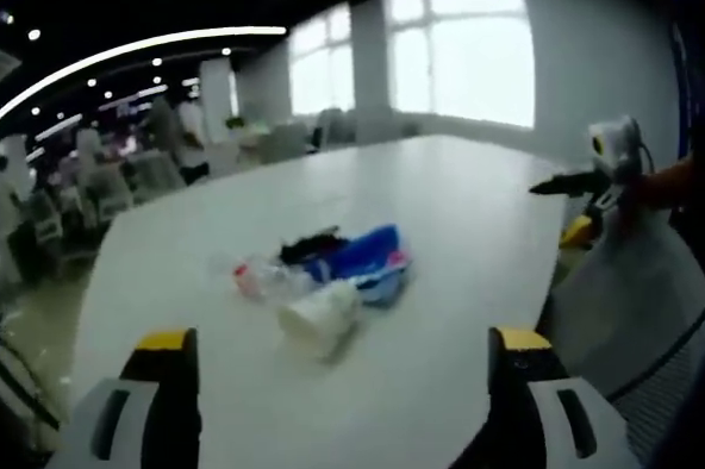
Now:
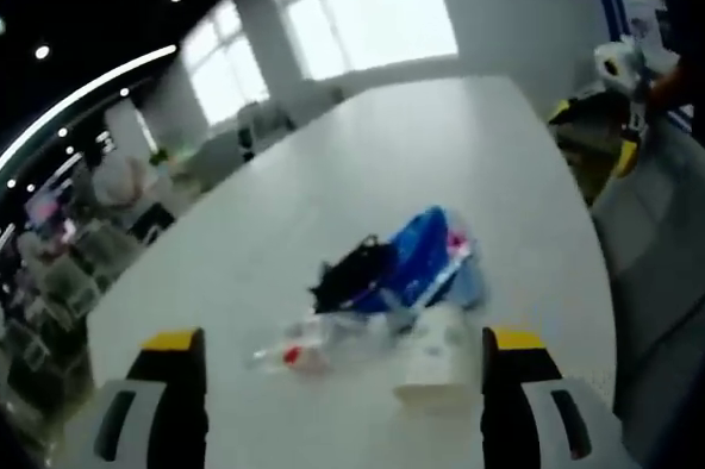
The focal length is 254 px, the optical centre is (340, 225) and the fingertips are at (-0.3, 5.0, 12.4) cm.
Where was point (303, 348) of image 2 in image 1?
[247, 269]
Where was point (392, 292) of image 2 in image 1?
[327, 266]
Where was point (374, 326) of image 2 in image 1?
[299, 279]
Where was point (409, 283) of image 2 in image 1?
[344, 266]
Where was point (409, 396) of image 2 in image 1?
[287, 327]
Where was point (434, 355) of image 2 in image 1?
[313, 302]
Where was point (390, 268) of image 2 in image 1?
[333, 250]
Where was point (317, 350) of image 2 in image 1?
[256, 273]
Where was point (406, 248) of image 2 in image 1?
[353, 243]
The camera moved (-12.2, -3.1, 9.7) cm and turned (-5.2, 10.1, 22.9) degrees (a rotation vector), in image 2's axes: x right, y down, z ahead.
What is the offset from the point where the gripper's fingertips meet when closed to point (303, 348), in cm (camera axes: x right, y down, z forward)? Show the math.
In image 1: (247, 269)
Lens distortion: small
Without the rotation = (247, 269) rotated by (5.2, -10.1, -22.9) degrees = (218, 292)
Disparity in x = 218 - 303 = -85 px
Pixels from centre = 218 - 340 = -122 px
Depth = (focal length * move right - pixels from centre * move ahead) / disparity = (254 * (-12.2) - (-122) * 9.7) / (-85) = (-3098.8 - (-1183.4)) / (-85) = -1915.4 / (-85) = 22.5 cm
Right of the camera ≈ -3.7 cm
Down from the camera ≈ 11.9 cm
From the fingertips = (right, down, depth) - fingertips = (-3.7, 11.9, 22.5) - (-0.3, 5.0, 12.4) = (-3.4, 6.9, 10.1) cm
Is that point where the fingertips would close? no
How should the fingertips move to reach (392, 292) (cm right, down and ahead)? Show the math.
In image 1: (327, 266)
Lens distortion: small
Without the rotation = (327, 266) rotated by (5.2, -10.1, -22.9) degrees = (296, 254)
Disparity in x = 296 - 392 = -96 px
Pixels from centre = 296 - 340 = -44 px
Depth = (focal length * move right - pixels from centre * move ahead) / disparity = (254 * (-12.2) - (-44) * 9.7) / (-96) = (-3098.8 - (-426.8)) / (-96) = -2672 / (-96) = 27.8 cm
Right of the camera ≈ 5.9 cm
Down from the camera ≈ 7.5 cm
From the fingertips = (right, down, depth) - fingertips = (5.9, 7.5, 27.8) - (-0.3, 5.0, 12.4) = (6.2, 2.5, 15.4) cm
Is that point where the fingertips would close? no
